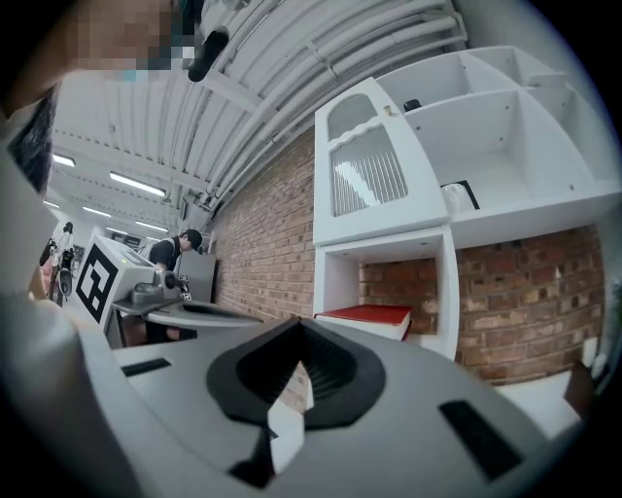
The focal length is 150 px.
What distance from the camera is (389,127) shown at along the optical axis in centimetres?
27.7

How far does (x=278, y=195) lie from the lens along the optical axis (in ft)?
3.820

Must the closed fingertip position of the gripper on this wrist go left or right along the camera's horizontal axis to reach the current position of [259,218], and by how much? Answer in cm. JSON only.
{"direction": "left", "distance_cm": 42.0}

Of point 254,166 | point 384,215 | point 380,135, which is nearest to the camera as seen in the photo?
point 384,215

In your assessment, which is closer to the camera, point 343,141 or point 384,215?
point 384,215

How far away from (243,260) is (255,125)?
4.244 feet

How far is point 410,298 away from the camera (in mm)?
431

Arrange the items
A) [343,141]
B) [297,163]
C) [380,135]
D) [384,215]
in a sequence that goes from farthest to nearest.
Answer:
1. [297,163]
2. [343,141]
3. [380,135]
4. [384,215]

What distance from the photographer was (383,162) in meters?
0.284

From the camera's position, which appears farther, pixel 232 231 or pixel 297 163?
pixel 232 231

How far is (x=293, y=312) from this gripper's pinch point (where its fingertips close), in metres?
0.758

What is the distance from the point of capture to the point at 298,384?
0.607 meters

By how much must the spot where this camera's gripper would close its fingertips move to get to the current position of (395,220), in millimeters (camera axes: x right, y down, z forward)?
(170, -104, 136)

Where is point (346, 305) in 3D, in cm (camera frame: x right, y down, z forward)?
(11.9, 17.1, 40.9)

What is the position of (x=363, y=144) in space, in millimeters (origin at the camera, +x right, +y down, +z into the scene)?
(154, -277, 330)

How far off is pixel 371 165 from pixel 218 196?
2489 millimetres

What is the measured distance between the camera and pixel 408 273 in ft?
1.486

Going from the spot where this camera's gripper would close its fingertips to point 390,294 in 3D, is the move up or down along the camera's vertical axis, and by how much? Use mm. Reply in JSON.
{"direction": "down", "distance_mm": 116}

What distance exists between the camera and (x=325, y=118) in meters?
0.464

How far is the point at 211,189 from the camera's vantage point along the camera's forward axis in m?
1.967

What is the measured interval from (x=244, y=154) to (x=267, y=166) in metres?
0.306

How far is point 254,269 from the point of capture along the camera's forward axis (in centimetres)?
118.8

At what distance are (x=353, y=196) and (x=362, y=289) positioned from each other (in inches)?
15.34

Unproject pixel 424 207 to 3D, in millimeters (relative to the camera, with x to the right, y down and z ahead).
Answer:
(203, -70, 209)

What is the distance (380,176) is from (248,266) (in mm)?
1247

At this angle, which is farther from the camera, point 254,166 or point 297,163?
point 254,166

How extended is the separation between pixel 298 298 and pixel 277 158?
1.397m
